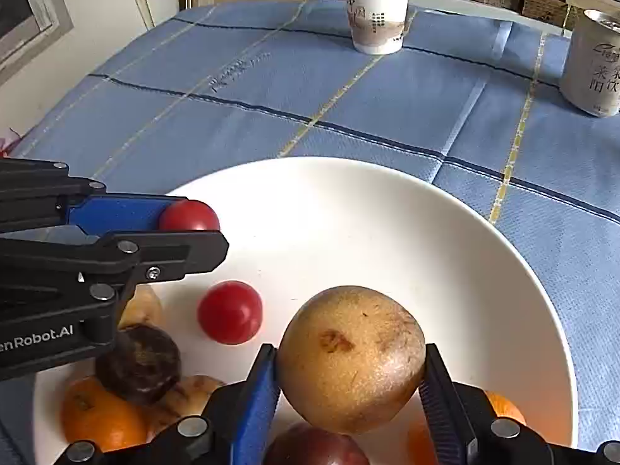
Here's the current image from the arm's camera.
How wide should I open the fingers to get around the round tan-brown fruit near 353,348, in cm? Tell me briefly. roughly 4.0 centimetres
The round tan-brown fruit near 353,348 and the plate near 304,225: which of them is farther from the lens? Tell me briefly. the plate
